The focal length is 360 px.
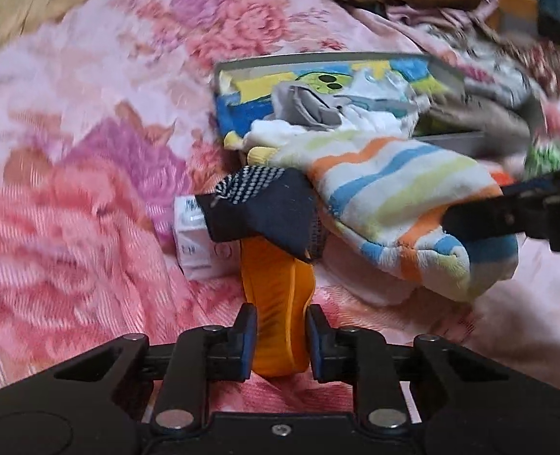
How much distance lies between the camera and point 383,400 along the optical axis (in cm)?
6.6

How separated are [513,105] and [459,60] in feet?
0.880

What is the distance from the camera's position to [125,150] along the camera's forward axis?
0.272 m

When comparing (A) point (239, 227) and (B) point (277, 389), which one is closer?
(B) point (277, 389)

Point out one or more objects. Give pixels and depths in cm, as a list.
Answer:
- dark blue dotted cloth (273, 208): 18.0 cm
- small white box (195, 242): 21.7 cm

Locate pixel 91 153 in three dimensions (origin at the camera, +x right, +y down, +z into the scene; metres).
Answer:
(-0.133, -0.052, 0.227)

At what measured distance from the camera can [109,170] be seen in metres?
0.220

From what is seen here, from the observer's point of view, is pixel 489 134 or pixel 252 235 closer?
pixel 252 235

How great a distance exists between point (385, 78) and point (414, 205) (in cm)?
21.1

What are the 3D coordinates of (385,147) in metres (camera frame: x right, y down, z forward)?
(0.062, -0.047, 0.205)

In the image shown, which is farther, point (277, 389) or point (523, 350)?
point (523, 350)

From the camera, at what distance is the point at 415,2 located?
608 millimetres

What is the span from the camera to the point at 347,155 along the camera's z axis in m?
0.208

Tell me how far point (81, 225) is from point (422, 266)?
0.581 ft

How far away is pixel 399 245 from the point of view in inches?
6.67

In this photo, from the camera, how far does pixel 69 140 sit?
274mm

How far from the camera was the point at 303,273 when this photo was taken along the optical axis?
0.167 metres

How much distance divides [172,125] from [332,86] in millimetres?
245
